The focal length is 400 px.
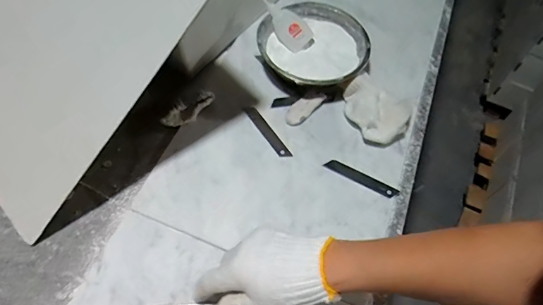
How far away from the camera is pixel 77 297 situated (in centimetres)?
44.1

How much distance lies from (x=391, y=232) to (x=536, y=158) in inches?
35.95

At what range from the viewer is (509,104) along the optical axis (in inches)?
63.95

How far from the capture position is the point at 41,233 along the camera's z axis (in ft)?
1.566

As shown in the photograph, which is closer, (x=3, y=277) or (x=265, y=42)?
(x=3, y=277)

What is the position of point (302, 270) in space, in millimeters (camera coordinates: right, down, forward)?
(27, 101, 352)

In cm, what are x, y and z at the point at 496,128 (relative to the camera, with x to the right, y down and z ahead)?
(86.5, -9.3, 157.5)

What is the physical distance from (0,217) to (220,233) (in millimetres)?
271

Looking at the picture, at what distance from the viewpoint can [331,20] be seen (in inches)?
25.74

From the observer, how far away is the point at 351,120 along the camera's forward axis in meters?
0.579

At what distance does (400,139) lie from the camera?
58.4 cm

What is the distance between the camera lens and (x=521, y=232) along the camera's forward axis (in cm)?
35.7

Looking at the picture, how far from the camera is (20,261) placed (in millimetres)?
464

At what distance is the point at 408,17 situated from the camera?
72.5 cm

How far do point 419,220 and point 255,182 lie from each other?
106.2 cm

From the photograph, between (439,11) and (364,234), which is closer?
(364,234)

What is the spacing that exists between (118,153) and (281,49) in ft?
0.949

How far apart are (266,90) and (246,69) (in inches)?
1.87

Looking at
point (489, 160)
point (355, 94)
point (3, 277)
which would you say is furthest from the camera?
point (489, 160)

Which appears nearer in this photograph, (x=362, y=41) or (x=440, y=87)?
(x=362, y=41)

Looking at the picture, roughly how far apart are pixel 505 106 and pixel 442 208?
0.540 meters

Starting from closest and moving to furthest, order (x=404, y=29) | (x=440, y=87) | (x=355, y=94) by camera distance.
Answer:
(x=355, y=94) → (x=404, y=29) → (x=440, y=87)

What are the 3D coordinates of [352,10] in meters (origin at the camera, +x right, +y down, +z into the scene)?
(0.145, -0.256, 0.725)
